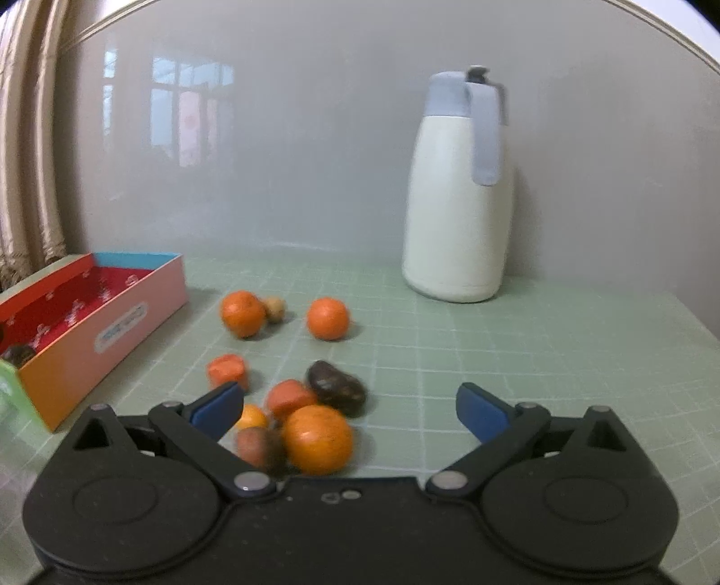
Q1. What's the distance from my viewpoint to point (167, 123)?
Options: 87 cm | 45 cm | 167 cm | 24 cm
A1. 45 cm

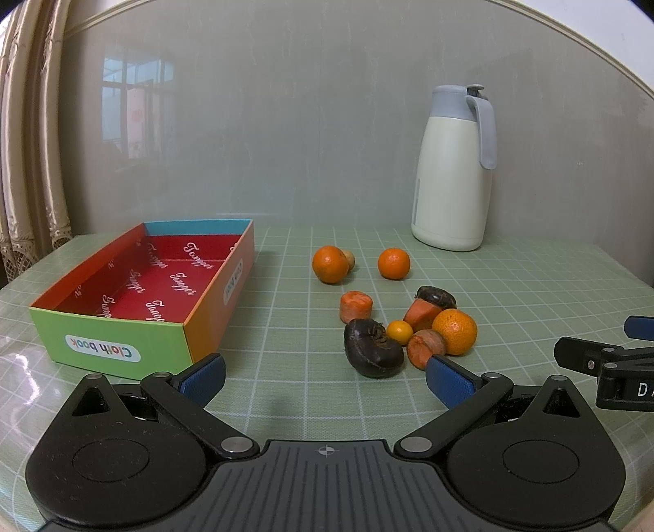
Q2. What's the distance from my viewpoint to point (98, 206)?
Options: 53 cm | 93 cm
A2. 53 cm

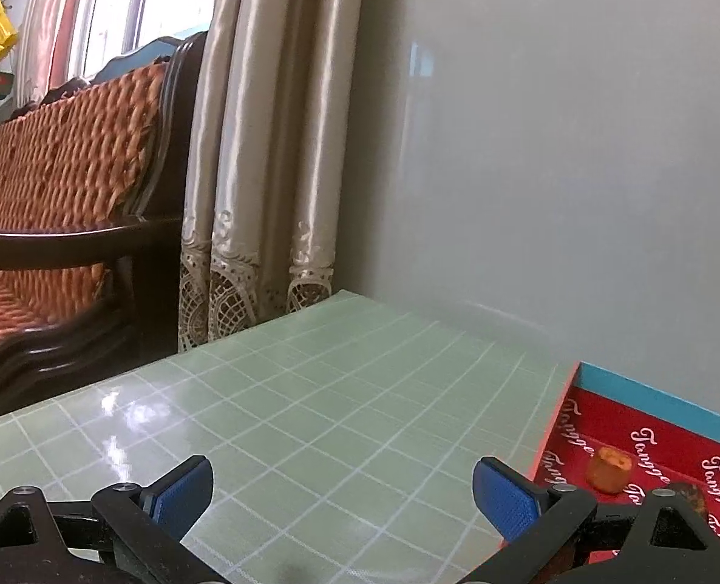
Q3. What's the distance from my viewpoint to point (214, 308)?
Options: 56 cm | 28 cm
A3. 56 cm

